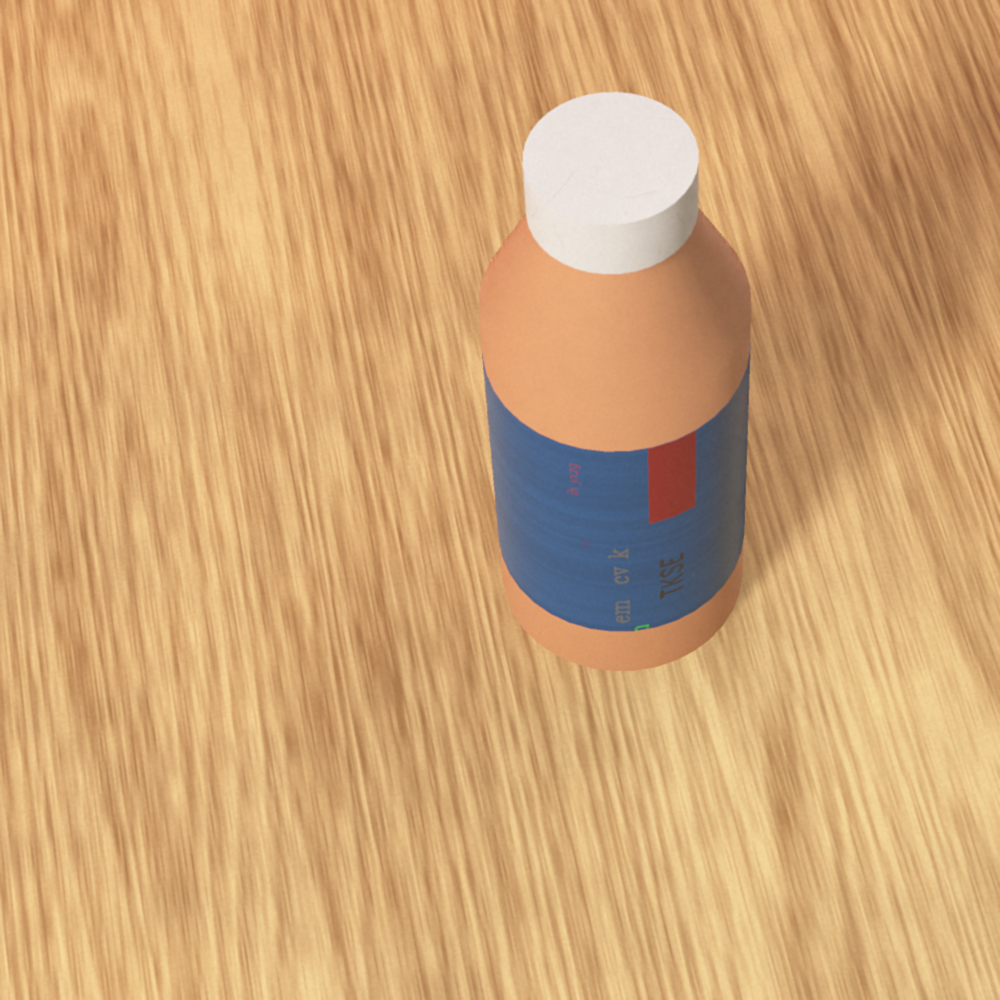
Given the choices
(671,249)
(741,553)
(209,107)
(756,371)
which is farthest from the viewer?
(209,107)

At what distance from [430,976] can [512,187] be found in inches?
7.73

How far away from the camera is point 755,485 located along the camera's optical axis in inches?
23.89

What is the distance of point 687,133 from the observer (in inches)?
19.49

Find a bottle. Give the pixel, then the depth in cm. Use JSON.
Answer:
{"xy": [617, 391], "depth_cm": 50.9}

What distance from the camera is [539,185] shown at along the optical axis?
49.0cm

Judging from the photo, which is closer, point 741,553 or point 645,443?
point 645,443

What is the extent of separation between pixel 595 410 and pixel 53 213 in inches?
7.74

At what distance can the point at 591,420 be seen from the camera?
51.4cm

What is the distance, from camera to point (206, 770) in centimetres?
57.4

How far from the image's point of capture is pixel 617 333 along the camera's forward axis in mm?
503

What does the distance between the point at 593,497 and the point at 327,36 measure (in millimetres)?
198

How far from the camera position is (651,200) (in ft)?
1.60

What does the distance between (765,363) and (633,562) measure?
0.09m

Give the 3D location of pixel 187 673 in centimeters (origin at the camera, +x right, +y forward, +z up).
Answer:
(-6.3, 58.7, -3.5)

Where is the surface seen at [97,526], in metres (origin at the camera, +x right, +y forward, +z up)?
(-0.085, 0.609, -0.006)

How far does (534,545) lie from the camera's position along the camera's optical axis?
0.56m

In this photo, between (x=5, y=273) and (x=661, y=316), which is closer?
(x=661, y=316)
